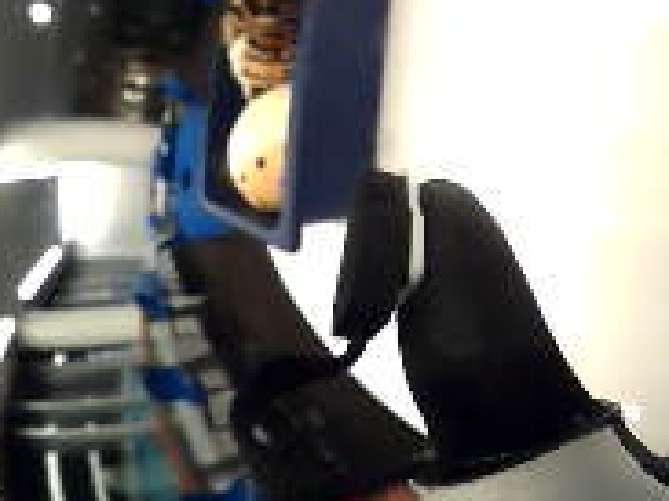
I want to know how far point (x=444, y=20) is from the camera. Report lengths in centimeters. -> ~17.2 cm
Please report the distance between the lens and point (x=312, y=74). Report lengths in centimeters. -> ~16.9 cm
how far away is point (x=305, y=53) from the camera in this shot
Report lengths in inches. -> ~6.4 in
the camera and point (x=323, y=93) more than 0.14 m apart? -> yes
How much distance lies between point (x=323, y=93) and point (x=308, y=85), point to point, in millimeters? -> ~19 mm
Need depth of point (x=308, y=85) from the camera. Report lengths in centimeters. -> ~16.9 cm
